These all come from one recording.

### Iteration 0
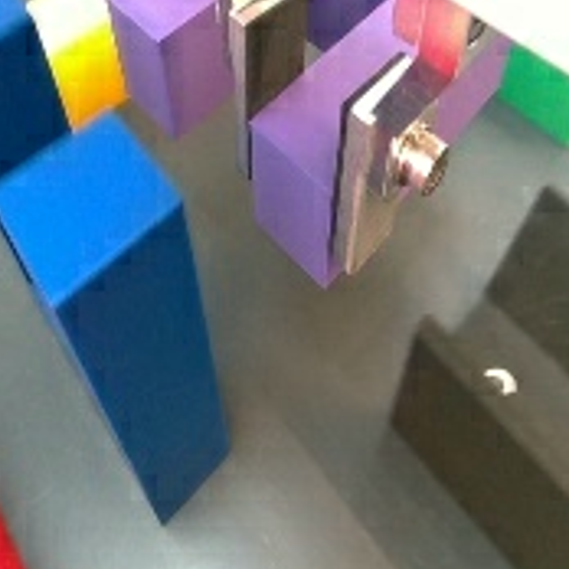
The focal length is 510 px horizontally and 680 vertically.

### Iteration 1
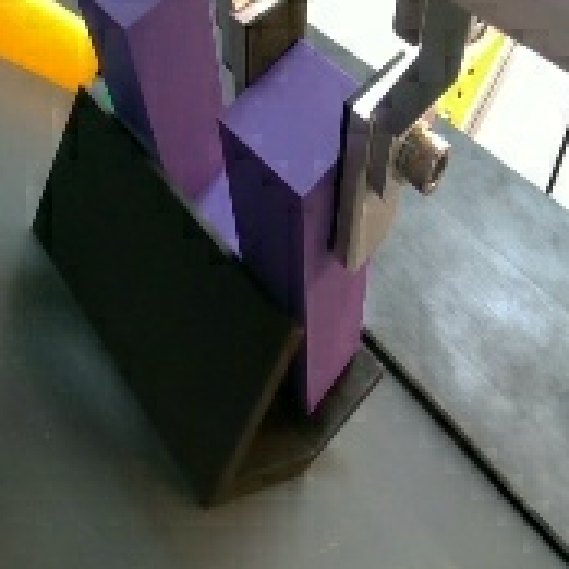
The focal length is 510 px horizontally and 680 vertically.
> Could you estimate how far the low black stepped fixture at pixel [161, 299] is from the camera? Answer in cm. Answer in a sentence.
The depth of the low black stepped fixture at pixel [161, 299] is 16.2 centimeters.
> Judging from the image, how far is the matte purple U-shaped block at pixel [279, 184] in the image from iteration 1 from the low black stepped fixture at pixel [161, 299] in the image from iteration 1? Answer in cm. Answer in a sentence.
The direct distance between the matte purple U-shaped block at pixel [279, 184] in the image from iteration 1 and the low black stepped fixture at pixel [161, 299] in the image from iteration 1 works out to 6.1 centimeters.
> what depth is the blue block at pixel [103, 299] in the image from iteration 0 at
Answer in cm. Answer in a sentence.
The blue block at pixel [103, 299] in the image from iteration 0 appears at a camera distance of 10.2 centimeters.
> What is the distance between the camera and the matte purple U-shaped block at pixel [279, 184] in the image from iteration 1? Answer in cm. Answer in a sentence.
Seen from the camera, the matte purple U-shaped block at pixel [279, 184] in the image from iteration 1 lies at a depth of 12.0 centimeters.
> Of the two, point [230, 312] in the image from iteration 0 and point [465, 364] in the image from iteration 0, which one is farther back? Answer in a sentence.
Comparing point [230, 312] in the image from iteration 0 with point [465, 364] in the image from iteration 0, the object at greater depth is point [230, 312] in the image from iteration 0.
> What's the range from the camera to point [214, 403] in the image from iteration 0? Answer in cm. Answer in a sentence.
The depth of point [214, 403] in the image from iteration 0 is 15.9 centimeters.
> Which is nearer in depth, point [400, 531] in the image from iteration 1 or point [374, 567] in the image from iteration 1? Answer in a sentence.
Measured from the camera, the closer of point [400, 531] in the image from iteration 1 and point [374, 567] in the image from iteration 1 is point [374, 567] in the image from iteration 1.
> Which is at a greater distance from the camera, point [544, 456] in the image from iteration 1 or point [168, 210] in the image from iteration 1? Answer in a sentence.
Measured from the camera, the farther of point [544, 456] in the image from iteration 1 and point [168, 210] in the image from iteration 1 is point [544, 456] in the image from iteration 1.
